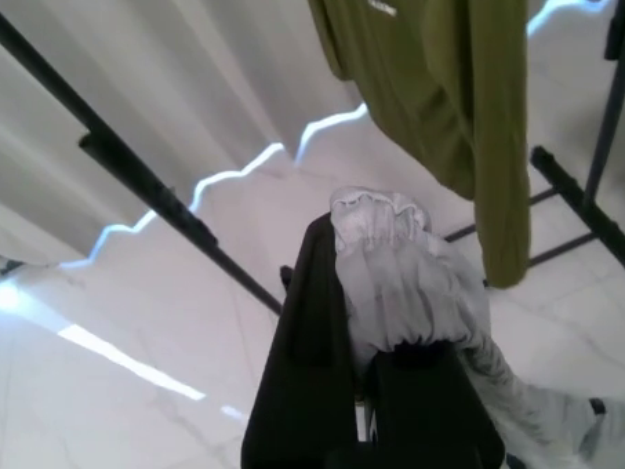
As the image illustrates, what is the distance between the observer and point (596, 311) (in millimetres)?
919

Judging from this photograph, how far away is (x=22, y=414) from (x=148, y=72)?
3.411ft

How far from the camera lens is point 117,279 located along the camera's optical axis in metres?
1.421

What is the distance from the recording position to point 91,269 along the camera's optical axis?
1.483 metres

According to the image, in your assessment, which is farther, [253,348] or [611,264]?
[253,348]

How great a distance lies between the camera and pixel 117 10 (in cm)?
101.5

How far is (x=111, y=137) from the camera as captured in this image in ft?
1.790

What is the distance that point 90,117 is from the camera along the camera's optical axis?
52.1 cm

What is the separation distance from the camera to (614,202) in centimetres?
101.4

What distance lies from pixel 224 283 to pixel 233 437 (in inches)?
16.56

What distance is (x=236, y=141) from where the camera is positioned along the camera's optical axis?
1.400 m

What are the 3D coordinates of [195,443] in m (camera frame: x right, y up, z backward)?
(-0.283, -0.503, -1.063)

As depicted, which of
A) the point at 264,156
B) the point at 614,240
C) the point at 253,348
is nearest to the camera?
the point at 614,240

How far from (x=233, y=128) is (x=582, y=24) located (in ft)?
3.502

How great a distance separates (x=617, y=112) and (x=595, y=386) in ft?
1.659

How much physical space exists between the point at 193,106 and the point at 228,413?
82.6 centimetres

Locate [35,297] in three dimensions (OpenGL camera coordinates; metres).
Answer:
(-0.951, -0.215, -1.504)

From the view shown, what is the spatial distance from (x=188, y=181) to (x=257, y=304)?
504 mm

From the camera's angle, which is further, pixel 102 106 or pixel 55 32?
pixel 102 106

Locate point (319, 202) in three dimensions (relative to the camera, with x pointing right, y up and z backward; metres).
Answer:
(0.019, 0.094, -1.314)

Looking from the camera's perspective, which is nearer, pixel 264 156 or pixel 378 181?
pixel 378 181

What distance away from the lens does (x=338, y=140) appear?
4.616 ft

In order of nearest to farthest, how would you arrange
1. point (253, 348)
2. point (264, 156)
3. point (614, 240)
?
1. point (614, 240)
2. point (253, 348)
3. point (264, 156)
